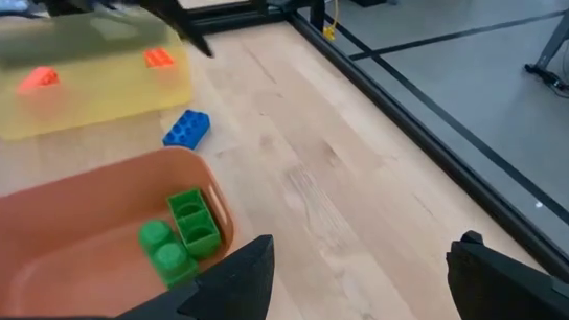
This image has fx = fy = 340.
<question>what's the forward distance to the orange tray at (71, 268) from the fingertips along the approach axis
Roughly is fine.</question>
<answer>0.17 m</answer>
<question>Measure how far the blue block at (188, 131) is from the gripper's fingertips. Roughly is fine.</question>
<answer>0.38 m</answer>
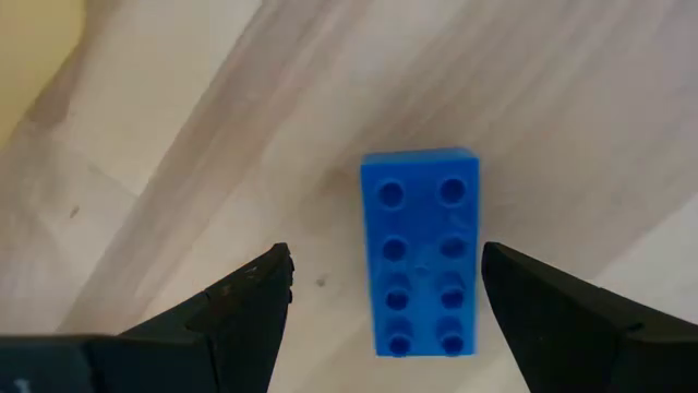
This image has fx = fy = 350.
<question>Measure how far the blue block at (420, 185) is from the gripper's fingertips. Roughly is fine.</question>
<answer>0.03 m</answer>
